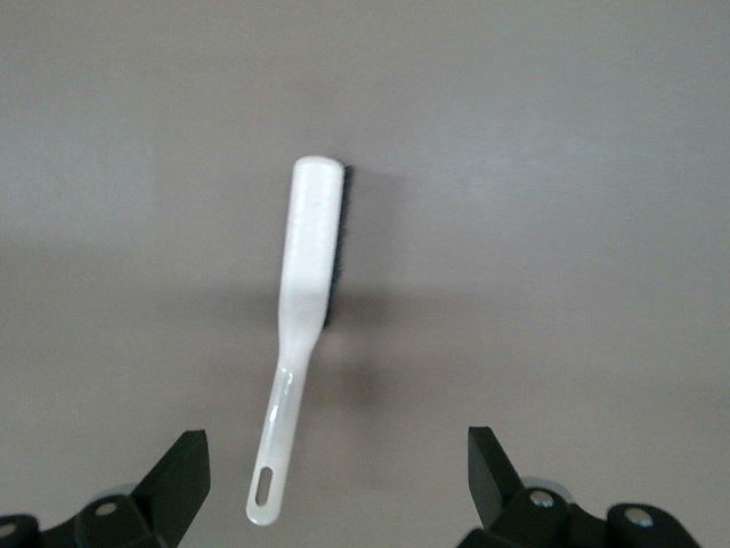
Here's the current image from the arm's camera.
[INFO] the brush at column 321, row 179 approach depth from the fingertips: 19.0 cm
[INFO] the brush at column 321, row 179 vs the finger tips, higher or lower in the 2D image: higher
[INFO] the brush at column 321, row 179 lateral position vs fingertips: left by 2.3 cm
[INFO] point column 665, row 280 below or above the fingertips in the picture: above
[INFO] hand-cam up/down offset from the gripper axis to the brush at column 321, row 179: up by 11.2 cm
